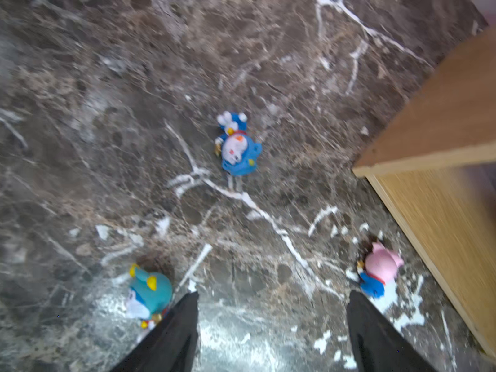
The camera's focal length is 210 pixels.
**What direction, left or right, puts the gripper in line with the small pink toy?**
right

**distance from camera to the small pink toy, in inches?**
8.3 inches

